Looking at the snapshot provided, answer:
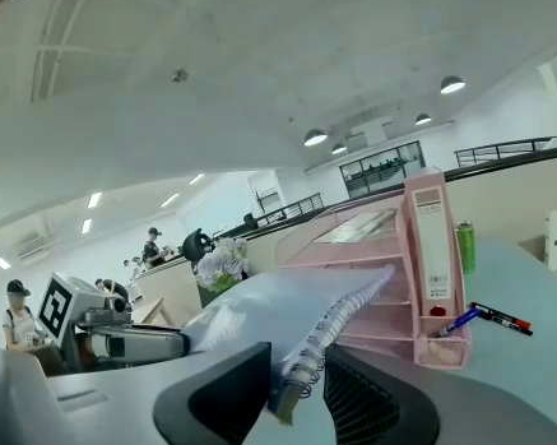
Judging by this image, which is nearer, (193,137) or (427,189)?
(427,189)

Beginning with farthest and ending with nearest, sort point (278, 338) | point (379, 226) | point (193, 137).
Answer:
point (193, 137) → point (379, 226) → point (278, 338)

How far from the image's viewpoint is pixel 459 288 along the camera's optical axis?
0.753 ft

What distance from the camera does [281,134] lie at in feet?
16.386

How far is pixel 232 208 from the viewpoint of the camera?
5.839 m

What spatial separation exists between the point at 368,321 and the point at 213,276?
376 millimetres

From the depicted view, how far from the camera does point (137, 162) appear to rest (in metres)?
2.484

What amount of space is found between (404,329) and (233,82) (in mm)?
4032

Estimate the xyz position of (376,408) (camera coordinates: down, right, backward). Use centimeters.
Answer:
(6.6, 3.4, -4.4)

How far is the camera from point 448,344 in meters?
0.210

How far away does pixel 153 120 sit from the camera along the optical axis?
254.8 cm

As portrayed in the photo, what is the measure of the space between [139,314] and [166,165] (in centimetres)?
233.4

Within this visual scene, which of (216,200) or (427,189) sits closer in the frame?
(427,189)

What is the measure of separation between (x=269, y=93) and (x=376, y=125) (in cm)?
382.8

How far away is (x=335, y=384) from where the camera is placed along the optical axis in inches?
2.73

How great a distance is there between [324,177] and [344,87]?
3.133 m

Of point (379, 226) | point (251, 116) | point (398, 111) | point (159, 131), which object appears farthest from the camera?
point (398, 111)

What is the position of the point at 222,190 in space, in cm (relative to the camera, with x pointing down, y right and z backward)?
(-100.7, -174.3, -596.6)

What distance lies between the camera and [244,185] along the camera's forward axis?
18.997 ft

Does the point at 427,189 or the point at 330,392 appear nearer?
the point at 330,392

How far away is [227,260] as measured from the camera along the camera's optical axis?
0.513 m

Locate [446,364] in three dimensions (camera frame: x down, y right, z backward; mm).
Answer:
(233, 285, -198)

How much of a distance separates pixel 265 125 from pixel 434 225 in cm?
481.9
